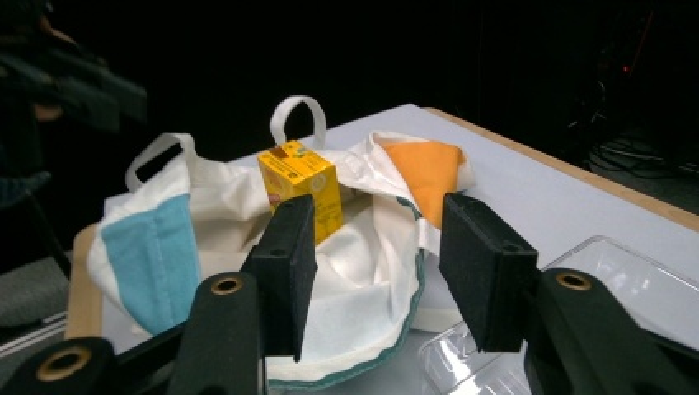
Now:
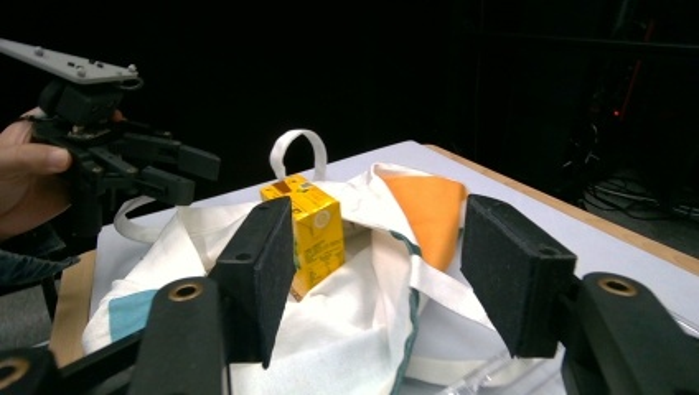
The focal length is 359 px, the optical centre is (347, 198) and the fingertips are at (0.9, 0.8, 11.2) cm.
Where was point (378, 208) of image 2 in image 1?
[379, 175]
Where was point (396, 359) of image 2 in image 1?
[399, 313]
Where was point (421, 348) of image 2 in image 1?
[424, 299]
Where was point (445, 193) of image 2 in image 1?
[443, 157]
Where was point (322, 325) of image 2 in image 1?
[326, 279]
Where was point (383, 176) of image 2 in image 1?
[382, 144]
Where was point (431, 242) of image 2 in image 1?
[429, 204]
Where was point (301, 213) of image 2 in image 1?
[298, 177]
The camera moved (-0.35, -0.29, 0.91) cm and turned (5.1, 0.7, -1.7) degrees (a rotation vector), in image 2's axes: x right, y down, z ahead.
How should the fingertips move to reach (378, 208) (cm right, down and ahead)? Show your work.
In image 1: (379, 175)
Lens distortion: small
With the camera's turn undone = (379, 175) rotated by (-5.1, -0.7, 1.7) degrees = (375, 208)
Shift in x = 375 - 378 = -3 px, too small to triangulate
Depth: about 31.5 cm
Right of the camera = (x - centre x) * depth / focal length = (378 - 347) * 31.5 / 359 = 2.7 cm
Down from the camera = (y - centre y) * depth / focal length = (208 - 198) * 31.5 / 359 = 0.9 cm
From the fingertips = (right, down, depth) - fingertips = (2.7, 0.9, 31.5) - (0.9, 0.8, 11.2) = (1.8, 0.1, 20.3) cm
Between the fingers? no
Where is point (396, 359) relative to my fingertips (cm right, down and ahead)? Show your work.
In image 1: (399, 313)
Lens distortion: small
With the camera's turn undone = (399, 313) rotated by (-5.1, -0.7, 1.7) degrees = (392, 351)
Shift in y = 351 - 359 = -8 px, too small to triangulate
Depth: about 22.2 cm
Right of the camera = (x - centre x) * depth / focal length = (396 - 347) * 22.2 / 359 = 3.0 cm
Down from the camera = (y - centre y) * depth / focal length = (359 - 198) * 22.2 / 359 = 10.0 cm
From the fingertips = (right, down, depth) - fingertips = (3.0, 10.0, 22.2) - (0.9, 0.8, 11.2) = (2.1, 9.2, 11.0) cm
Between the fingers? no
